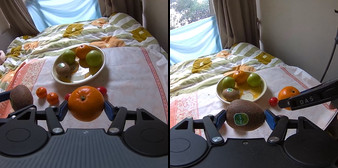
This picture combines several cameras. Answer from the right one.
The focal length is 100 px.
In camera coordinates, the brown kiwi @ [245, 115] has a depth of 12.2 centimeters.
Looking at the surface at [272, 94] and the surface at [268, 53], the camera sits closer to the surface at [272, 94].
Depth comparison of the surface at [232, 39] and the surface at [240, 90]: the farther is the surface at [232, 39].
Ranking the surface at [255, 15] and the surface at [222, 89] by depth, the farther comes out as the surface at [255, 15].
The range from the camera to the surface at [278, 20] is 96.8 centimeters.
